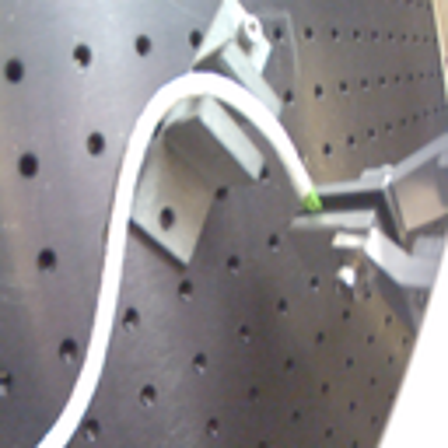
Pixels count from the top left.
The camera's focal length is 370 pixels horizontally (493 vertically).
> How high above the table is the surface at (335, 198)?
around 4.8 centimeters
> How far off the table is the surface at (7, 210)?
around 0.0 centimeters
